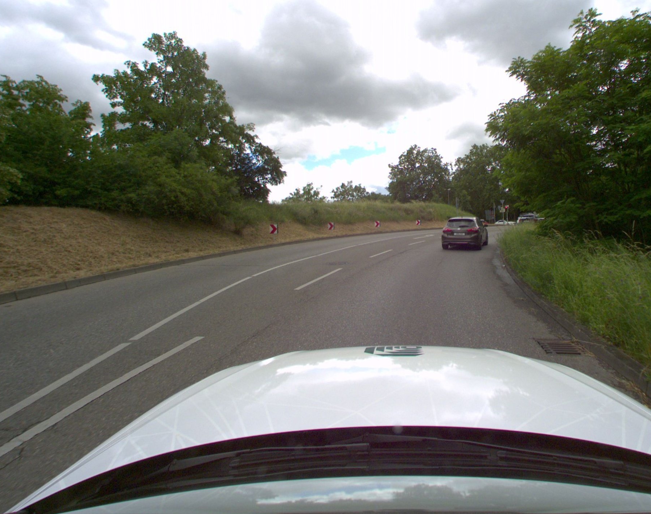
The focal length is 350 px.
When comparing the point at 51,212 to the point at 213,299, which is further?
the point at 51,212

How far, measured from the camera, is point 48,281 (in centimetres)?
865

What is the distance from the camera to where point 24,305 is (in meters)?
7.31

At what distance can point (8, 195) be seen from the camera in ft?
38.1

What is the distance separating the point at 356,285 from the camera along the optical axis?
782 centimetres

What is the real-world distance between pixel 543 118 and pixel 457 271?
431 centimetres

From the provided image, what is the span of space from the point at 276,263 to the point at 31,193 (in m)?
8.67

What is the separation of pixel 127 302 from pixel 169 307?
38.1 inches

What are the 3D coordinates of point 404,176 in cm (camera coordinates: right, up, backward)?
(1619, 1607, -6862)

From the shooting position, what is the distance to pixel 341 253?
14309mm

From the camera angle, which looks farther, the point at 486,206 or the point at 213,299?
the point at 486,206

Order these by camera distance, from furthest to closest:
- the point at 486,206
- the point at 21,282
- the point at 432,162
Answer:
1. the point at 486,206
2. the point at 432,162
3. the point at 21,282

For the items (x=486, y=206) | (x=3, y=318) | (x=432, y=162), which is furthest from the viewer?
(x=486, y=206)

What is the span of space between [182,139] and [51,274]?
1068 cm

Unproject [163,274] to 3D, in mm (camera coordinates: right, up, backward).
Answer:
(-4206, -390, -10523)

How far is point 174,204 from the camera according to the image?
17.3 meters

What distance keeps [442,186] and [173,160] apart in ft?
203

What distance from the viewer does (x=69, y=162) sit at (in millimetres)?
14979

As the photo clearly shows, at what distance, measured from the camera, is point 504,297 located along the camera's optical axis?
243 inches

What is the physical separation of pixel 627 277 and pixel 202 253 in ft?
43.7

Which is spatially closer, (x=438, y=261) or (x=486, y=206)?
(x=438, y=261)

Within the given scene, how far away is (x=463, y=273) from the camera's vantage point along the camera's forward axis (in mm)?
8769

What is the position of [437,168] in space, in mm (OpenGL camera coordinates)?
(23257, 17986, -68271)
